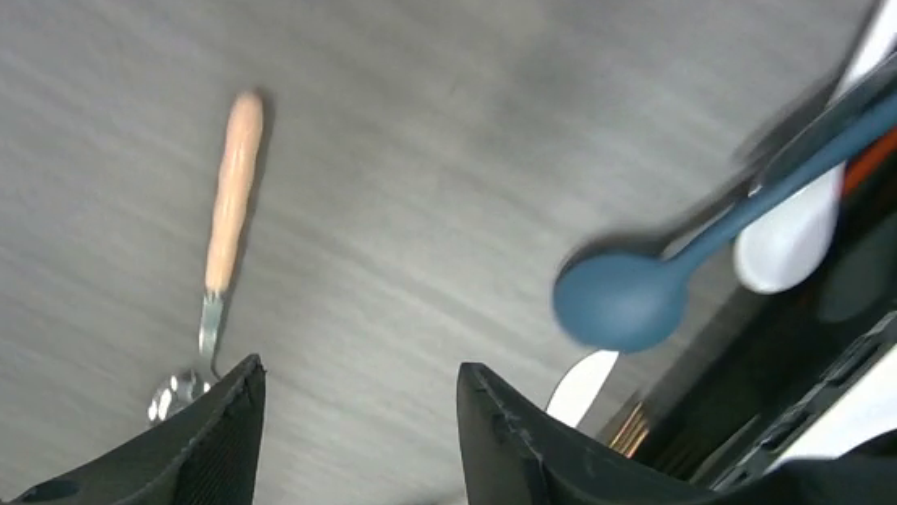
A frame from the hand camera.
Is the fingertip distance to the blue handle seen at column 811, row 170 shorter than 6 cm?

nope

